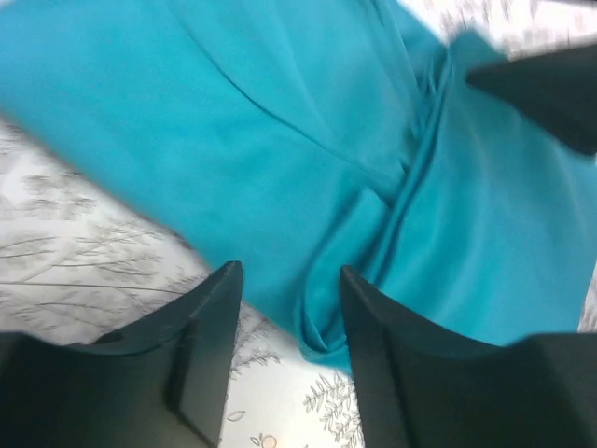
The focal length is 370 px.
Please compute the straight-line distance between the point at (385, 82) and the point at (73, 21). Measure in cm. Approximately 17.3 cm.
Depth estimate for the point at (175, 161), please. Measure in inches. Approximately 7.2 in.
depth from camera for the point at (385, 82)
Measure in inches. Approximately 8.8 in.
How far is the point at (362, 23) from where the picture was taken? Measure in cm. Approximately 22.9 cm.
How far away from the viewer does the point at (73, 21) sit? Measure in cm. Approximately 18.0 cm.
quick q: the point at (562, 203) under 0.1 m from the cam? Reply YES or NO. NO.
